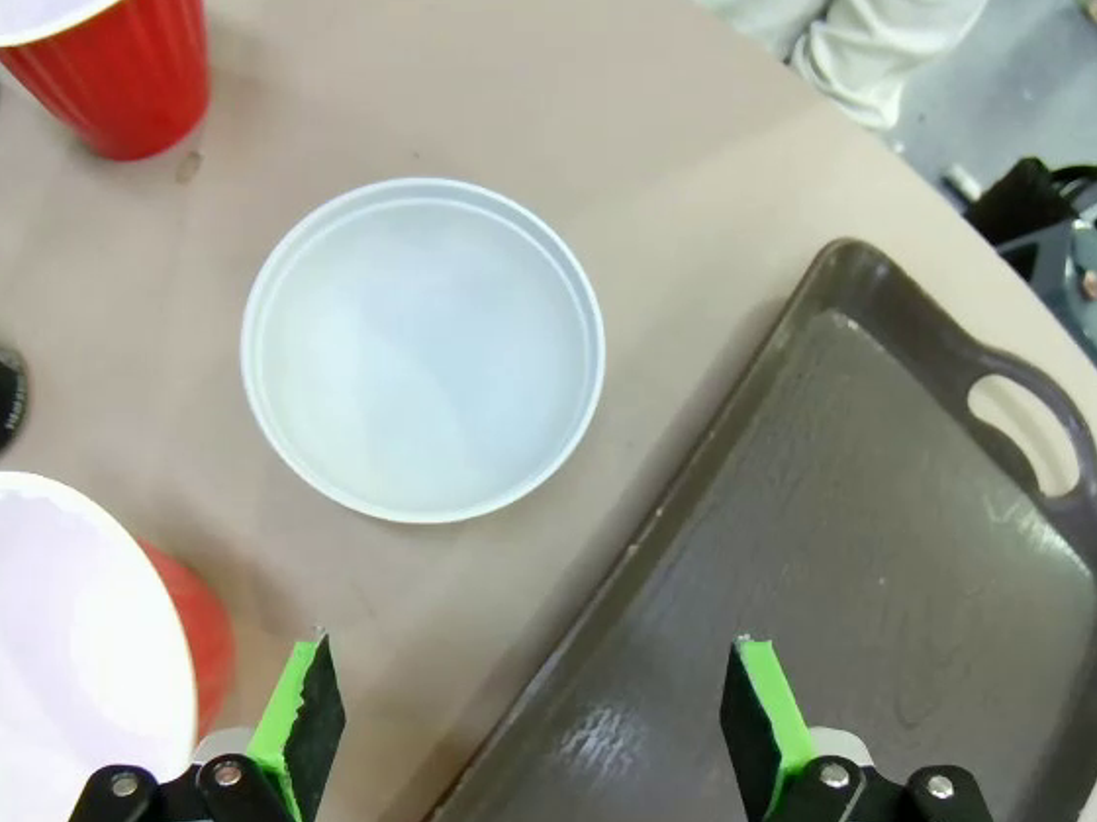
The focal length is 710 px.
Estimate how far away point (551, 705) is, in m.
0.243
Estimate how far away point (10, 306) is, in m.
0.242
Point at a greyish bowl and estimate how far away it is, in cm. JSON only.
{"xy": [422, 351], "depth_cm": 26.0}
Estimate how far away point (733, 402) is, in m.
0.250
